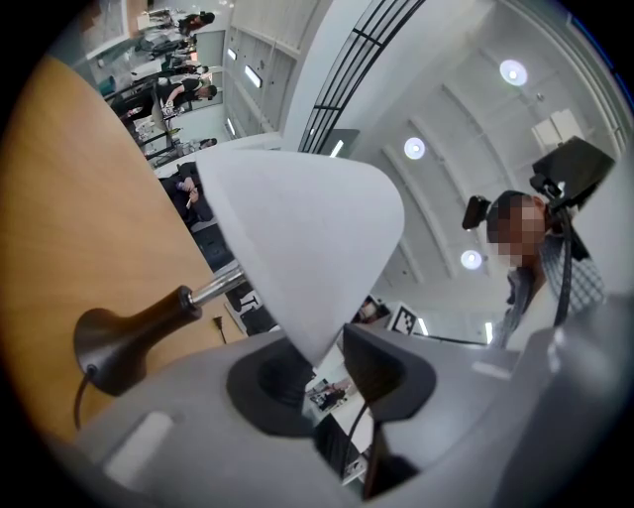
Query: What's nearer the camera in this picture, the spot at pixel (439, 148) or the spot at pixel (294, 133)?
[A] the spot at pixel (439, 148) [B] the spot at pixel (294, 133)
Result: [B]
Query: Report the depth value at the spot at pixel (330, 378).
[A] 5.4 m [B] 3.0 m
Result: [A]
Query: Where along the depth axis is the spot at pixel (283, 129), counting from the camera?
[A] 2.1 m [B] 0.5 m [C] 1.0 m
Result: [A]
Query: Length of the straight line joining the spot at pixel (418, 240) and the spot at pixel (283, 129)?
[A] 19.0 m [B] 36.7 m [C] 9.8 m [D] 5.1 m
Result: [D]
